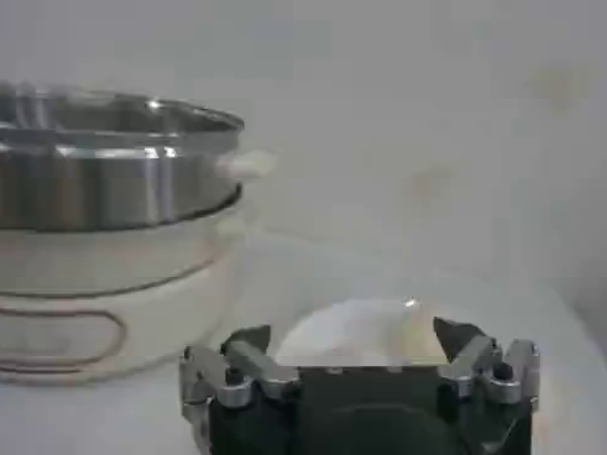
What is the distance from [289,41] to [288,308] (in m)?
0.406

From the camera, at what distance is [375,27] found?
1.955 ft

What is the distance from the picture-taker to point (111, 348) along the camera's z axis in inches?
14.12

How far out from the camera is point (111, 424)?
341 millimetres

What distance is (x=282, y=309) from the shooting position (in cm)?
54.9

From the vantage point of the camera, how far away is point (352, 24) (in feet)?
1.973

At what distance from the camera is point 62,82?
2.440ft

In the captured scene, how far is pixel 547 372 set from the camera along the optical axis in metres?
0.482

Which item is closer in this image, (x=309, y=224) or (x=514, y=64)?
(x=514, y=64)

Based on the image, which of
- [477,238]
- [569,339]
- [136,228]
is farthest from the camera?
[477,238]

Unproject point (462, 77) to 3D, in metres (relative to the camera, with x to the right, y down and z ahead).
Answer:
(0.240, -0.225, 0.589)

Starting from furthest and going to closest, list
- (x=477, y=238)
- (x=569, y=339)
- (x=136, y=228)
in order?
(x=477, y=238)
(x=569, y=339)
(x=136, y=228)

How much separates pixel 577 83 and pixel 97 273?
2.153ft

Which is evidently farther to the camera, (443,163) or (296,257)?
(296,257)

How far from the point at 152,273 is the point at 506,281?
0.576 meters

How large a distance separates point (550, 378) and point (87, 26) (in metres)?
0.879

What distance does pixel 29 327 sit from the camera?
1.077ft

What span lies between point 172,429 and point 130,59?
0.605 meters

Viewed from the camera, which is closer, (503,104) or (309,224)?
(503,104)

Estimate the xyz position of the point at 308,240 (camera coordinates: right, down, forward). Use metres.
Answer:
(0.010, 0.023, 0.726)

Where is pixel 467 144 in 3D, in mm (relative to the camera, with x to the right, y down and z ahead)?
(259, -131, 616)

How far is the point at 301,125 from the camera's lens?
26.26 inches

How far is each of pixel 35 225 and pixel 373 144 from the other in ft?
1.584
